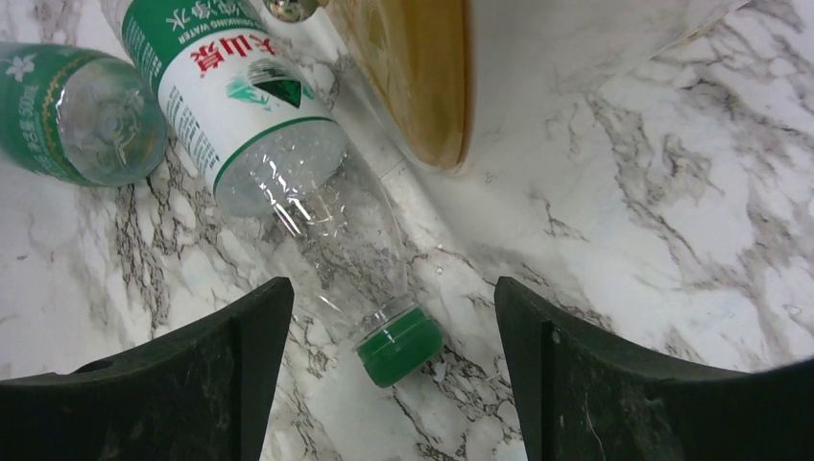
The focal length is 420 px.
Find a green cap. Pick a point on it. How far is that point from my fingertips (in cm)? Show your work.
Where the fingertips would meet: at (390, 284), depth ≈ 14.9 cm
Green cap: at (405, 343), depth ≈ 15.0 cm
Forward = object depth − fingertip depth = 15.0 − 14.9 = 0.1 cm
Right of the fingertips ≈ 0.5 cm
Down from the fingertips ≈ 2.1 cm
Distance = √(forward² + right² + down²) = √(0.1² + 0.5² + 2.1²) = 2.2 cm
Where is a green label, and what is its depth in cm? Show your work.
Pixel: (37, 66)
Edge pixels: (45, 173), (54, 45)
Apparent span = √((54 − 45)² + (173 − 45)²) = 128 px
Actual span ≈ 5.6 cm
Depth = focal length × actual span ÷ apparent span = 420 × 5.6 ÷ 128 = 18.4 cm
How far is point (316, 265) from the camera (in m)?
0.207
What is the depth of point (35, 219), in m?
0.236
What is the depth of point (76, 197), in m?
0.235
